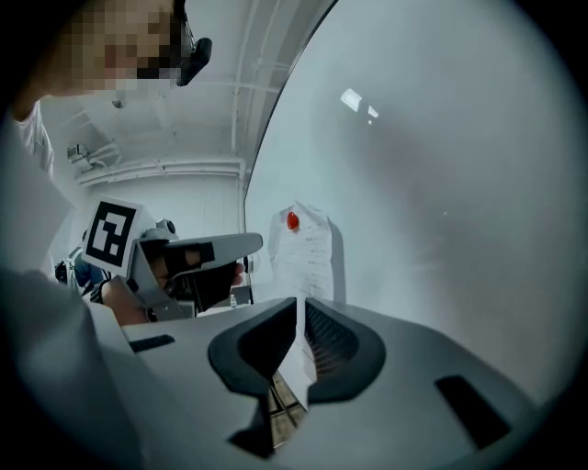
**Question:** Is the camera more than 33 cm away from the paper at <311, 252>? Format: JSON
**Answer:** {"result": false}

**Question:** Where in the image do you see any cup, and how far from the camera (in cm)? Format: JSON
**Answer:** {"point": null, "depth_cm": null}

